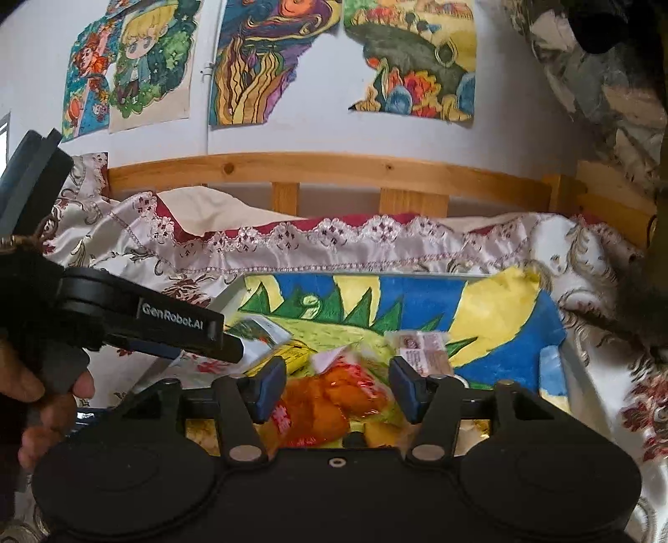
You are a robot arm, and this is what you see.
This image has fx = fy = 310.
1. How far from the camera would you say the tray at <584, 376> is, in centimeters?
17.1cm.
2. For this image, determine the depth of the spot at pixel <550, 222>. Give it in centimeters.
33.8cm.
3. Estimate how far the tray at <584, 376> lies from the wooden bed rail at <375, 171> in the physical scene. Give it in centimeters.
42.5cm.
